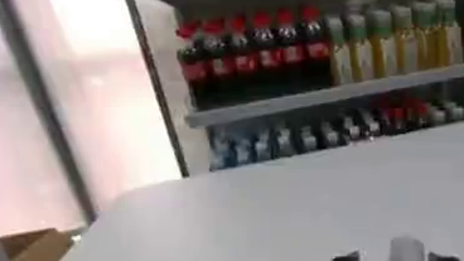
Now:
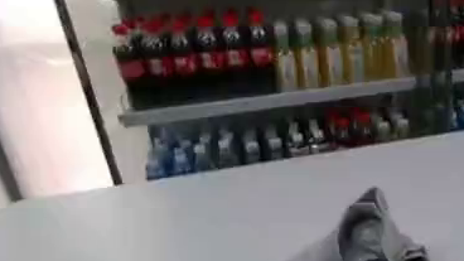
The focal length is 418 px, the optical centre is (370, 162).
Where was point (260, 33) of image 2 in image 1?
[315, 28]
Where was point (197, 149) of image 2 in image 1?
[258, 146]
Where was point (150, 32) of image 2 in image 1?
[211, 33]
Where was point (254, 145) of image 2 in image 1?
[311, 140]
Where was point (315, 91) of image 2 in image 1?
[371, 83]
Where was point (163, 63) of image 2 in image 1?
[224, 63]
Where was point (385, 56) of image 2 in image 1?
[438, 44]
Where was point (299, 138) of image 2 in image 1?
[355, 130]
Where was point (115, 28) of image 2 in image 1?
[179, 32]
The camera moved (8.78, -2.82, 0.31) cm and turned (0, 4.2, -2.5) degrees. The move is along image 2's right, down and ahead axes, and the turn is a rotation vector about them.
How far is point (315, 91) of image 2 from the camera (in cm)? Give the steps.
Match in image 1: (371, 83)
Lens distortion: small
Corrected for the turn = (371, 83) rotated by (0, -4.2, 2.5) degrees = (344, 82)
Disparity in x = 344 - 315 = 29 px
Pixels from centre = 344 - 370 = -26 px
Depth = (focal length * move right - pixels from centre * move ahead) / disparity = (418 * 8.78 - (-26) * 0.31) / 29 = (3670.04 - (-8.06)) / 29 = 3678.1 / 29 = 126.8 cm
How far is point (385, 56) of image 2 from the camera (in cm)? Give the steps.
Match in image 1: (438, 44)
Lens distortion: small
Corrected for the turn = (438, 44) rotated by (0, -4.2, 2.5) degrees = (412, 48)
Disparity in x = 412 - 385 = 27 px
Pixels from centre = 412 - 370 = 42 px
Depth = (focal length * move right - pixels from centre * move ahead) / disparity = (418 * 8.78 - 42 * 0.31) / 27 = (3670.04 - 13.02) / 27 = 3657.02 / 27 = 135.4 cm
